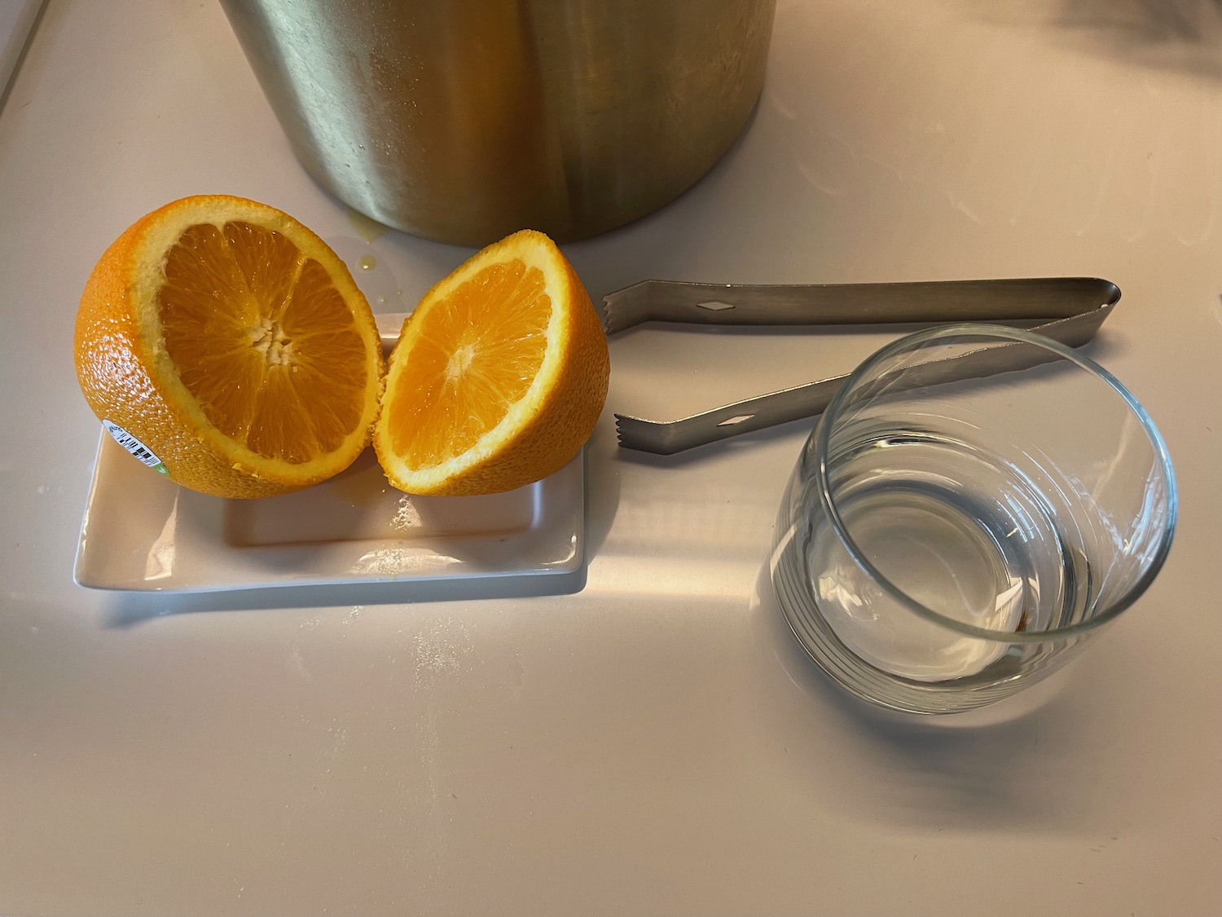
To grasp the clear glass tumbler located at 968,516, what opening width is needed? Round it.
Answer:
0.09 meters
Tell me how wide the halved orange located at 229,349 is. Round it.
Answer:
0.08 meters
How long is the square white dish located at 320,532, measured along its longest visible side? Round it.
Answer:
0.13 meters
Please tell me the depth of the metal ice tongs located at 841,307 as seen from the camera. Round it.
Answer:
0.36 meters
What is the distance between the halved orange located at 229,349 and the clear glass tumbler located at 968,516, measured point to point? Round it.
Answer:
0.19 meters
